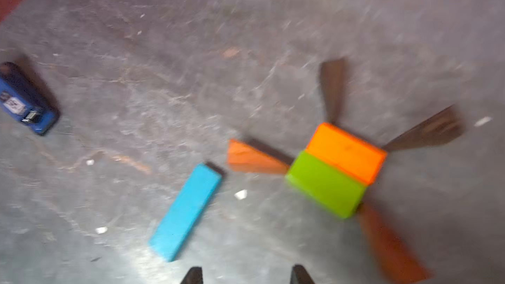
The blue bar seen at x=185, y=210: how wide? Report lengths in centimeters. 2.9 cm.
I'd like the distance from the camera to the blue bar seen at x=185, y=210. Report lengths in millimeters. 233 mm.
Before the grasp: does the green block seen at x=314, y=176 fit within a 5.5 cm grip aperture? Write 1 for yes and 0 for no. 1
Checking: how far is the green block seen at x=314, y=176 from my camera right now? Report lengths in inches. 8.2 in.
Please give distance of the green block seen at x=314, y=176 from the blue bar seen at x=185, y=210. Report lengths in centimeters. 12.7 cm.
